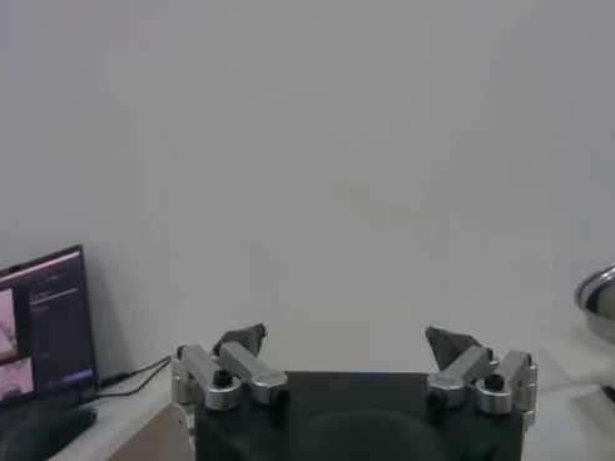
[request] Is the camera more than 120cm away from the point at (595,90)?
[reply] Nope.
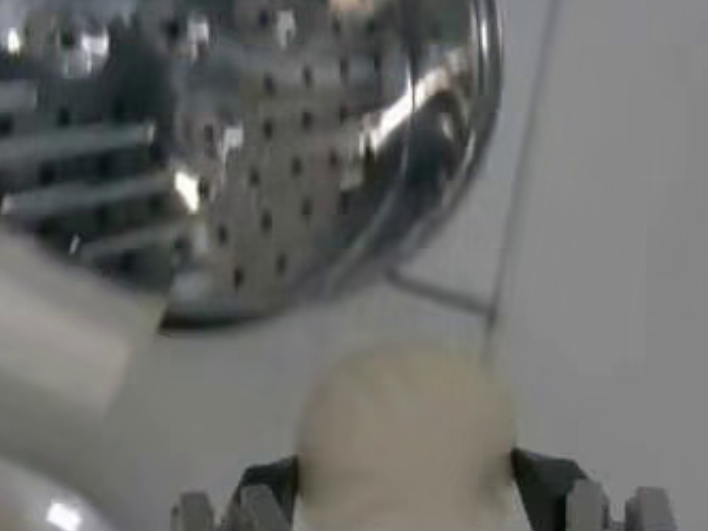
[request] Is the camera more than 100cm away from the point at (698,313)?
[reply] Nope.
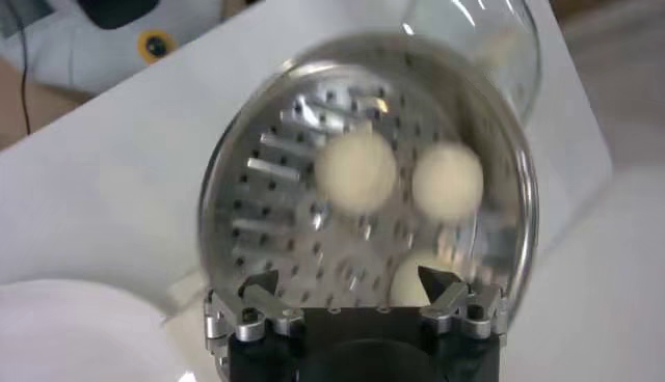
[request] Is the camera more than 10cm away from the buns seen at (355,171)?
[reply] Yep.
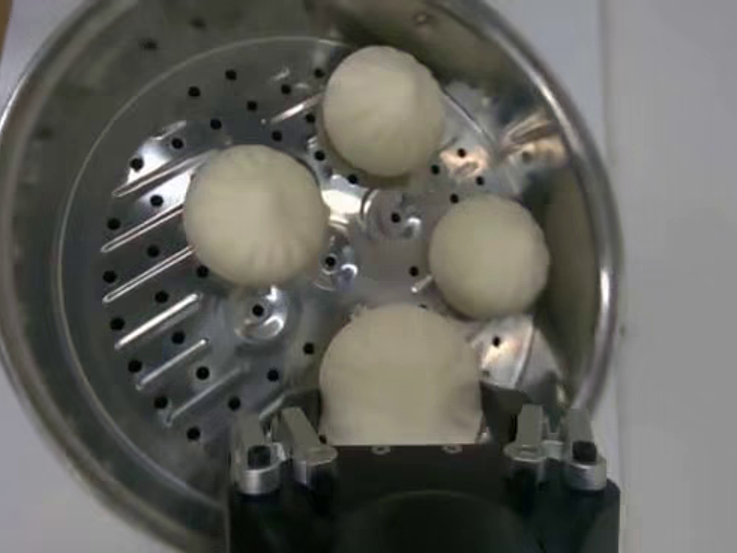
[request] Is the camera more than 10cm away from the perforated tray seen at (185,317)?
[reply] Yep.
